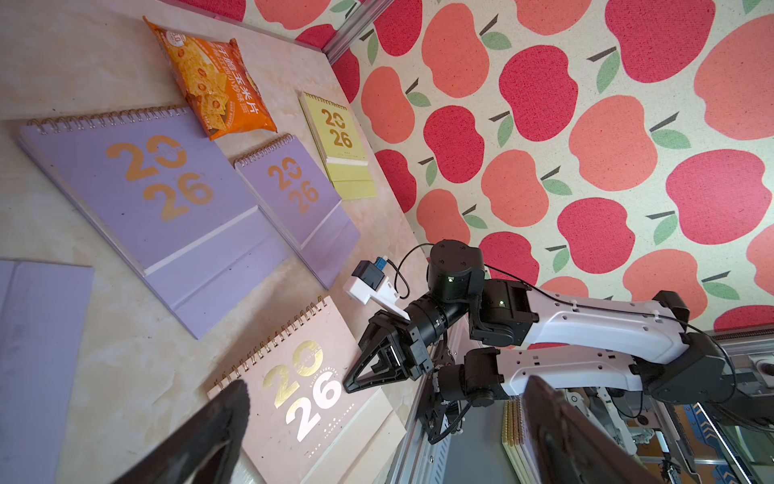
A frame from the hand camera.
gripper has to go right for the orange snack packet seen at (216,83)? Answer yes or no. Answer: No
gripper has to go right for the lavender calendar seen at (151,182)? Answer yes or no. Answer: No
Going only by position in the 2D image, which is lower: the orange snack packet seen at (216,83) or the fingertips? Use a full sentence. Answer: In the 2D image, the fingertips appear lower than the orange snack packet seen at (216,83).
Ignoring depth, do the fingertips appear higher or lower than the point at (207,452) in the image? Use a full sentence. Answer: In the image, the fingertips appear higher than the point at (207,452).
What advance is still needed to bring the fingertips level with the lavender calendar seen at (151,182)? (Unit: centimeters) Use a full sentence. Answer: Depth-wise, along the approach, the lavender calendar seen at (151,182) lies in front of the fingers by 21.5 cm.
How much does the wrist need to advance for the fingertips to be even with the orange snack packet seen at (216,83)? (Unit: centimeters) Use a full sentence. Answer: In the gripper's forward direction, the gap from the tips to the orange snack packet seen at (216,83) measures 32.3 cm.
